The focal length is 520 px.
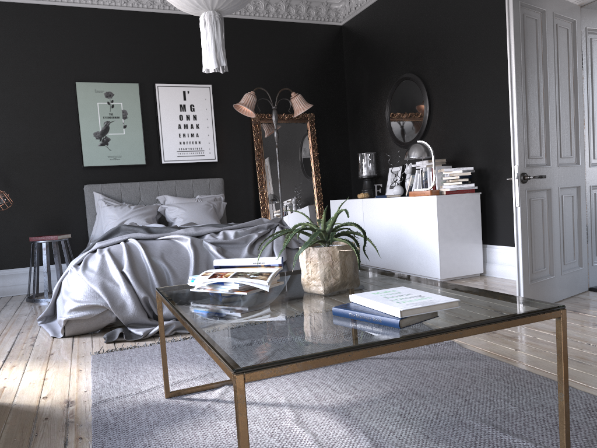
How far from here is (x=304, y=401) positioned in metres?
2.43

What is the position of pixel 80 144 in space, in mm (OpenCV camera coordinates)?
(-2769, -1133, 6556)

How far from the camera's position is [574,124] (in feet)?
13.9

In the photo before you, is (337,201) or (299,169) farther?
(299,169)

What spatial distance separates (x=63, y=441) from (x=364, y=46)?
21.6 feet

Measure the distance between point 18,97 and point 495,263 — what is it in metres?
5.86

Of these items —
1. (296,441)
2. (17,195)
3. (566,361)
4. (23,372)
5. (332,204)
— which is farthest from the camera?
(332,204)

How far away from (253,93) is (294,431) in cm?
529

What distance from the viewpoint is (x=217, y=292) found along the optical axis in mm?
2145

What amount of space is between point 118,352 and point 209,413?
1380 millimetres

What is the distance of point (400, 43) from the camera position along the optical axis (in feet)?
21.5

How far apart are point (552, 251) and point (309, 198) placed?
4125 mm

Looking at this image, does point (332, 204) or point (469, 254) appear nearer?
point (469, 254)

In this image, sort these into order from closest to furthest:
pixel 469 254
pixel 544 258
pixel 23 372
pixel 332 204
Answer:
pixel 23 372
pixel 544 258
pixel 469 254
pixel 332 204

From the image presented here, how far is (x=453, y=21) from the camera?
18.5ft

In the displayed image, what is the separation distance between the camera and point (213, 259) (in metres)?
4.49

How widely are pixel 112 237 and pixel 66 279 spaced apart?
637 millimetres

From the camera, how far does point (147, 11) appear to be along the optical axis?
22.3 ft

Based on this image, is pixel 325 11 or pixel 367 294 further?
pixel 325 11

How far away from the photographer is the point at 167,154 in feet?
22.7

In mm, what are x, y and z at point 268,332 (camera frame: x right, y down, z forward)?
(-90, 296, 1555)

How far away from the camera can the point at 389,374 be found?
2708 millimetres

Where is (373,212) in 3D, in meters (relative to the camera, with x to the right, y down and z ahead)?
(0.91, -0.26, 6.28)
